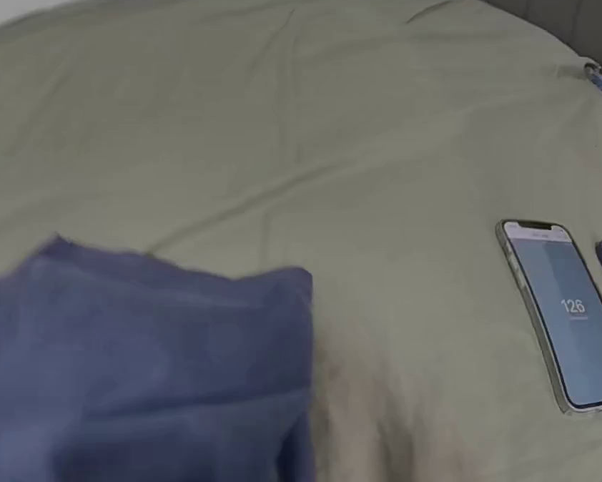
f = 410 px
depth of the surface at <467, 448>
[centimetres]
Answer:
18.2 centimetres.
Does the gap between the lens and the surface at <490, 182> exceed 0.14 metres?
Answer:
yes
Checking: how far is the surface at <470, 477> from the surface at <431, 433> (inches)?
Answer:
1.2 inches
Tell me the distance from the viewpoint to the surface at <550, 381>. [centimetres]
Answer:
It's 21.1 centimetres away.
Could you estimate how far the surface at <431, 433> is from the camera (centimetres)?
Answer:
It's 18.6 centimetres away.
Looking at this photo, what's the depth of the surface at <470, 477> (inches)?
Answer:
6.7 inches or so.
